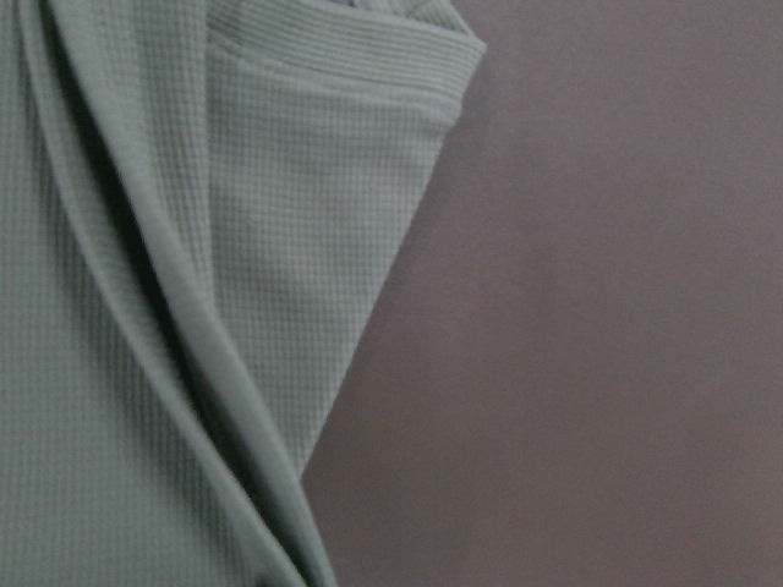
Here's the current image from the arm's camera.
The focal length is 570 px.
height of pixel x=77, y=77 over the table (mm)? 0 millimetres
